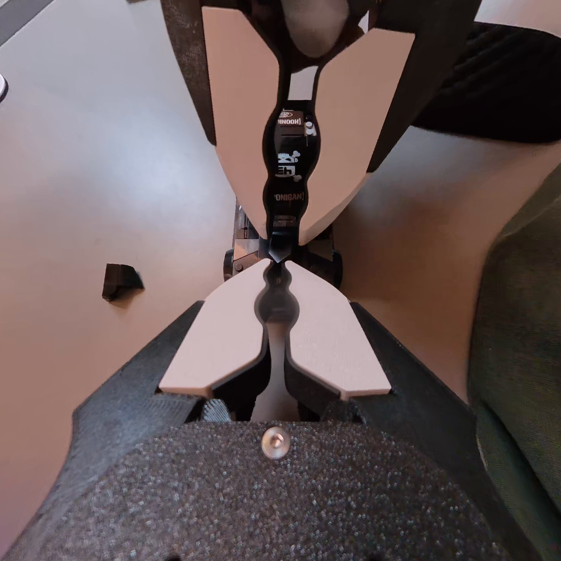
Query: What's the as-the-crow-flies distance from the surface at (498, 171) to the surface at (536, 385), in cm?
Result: 18.0 centimeters
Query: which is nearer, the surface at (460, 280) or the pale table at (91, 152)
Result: the surface at (460, 280)
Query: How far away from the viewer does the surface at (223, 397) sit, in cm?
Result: 6.5 centimeters
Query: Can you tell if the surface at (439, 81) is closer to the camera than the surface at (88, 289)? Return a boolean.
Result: true
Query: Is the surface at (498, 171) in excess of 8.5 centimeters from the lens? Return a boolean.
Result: true
